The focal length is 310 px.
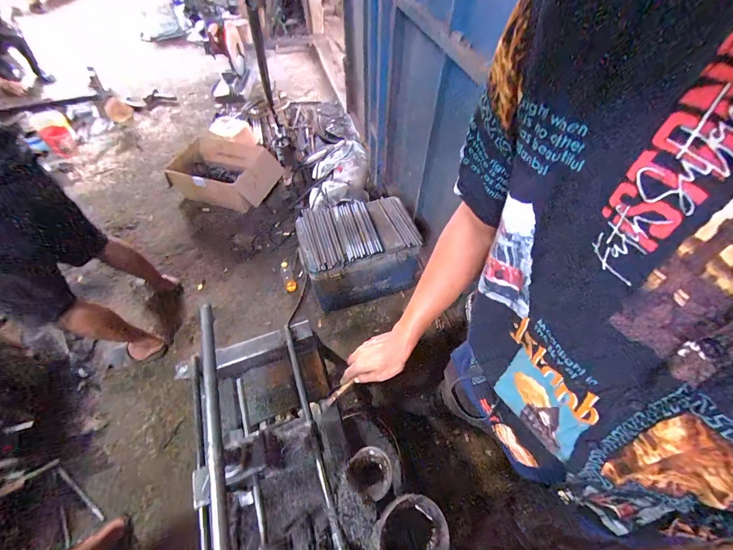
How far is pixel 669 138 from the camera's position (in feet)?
0.52

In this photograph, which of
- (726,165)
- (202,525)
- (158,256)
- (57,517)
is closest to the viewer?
(726,165)

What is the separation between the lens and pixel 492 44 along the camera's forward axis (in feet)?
3.00

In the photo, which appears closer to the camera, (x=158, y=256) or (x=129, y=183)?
(x=158, y=256)

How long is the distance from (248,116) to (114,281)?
5.605 feet

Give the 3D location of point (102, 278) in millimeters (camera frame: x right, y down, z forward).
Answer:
(-1211, 18, 1420)

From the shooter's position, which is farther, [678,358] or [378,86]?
[378,86]

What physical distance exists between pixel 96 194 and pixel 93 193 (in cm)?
2.5

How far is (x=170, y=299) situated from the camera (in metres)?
1.65

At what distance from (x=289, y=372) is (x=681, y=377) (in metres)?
0.68

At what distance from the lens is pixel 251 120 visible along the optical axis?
247.6cm

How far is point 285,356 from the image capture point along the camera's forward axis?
28.78 inches

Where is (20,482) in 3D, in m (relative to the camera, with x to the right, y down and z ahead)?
(-1.099, 0.660, 0.982)

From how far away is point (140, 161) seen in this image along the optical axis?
90.89 inches

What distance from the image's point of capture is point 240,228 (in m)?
1.88

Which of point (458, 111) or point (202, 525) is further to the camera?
point (458, 111)

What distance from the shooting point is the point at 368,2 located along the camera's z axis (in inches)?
45.65

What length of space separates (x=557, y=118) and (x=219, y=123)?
8.610 ft

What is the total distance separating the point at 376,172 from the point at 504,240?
59.54 inches

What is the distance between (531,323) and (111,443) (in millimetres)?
1570

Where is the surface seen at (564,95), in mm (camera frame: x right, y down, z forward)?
(128, -116, 200)

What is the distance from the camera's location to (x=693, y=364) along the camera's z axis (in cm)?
19.1

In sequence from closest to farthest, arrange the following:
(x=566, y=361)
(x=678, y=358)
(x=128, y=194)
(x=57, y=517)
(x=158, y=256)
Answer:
(x=678, y=358) < (x=566, y=361) < (x=57, y=517) < (x=158, y=256) < (x=128, y=194)
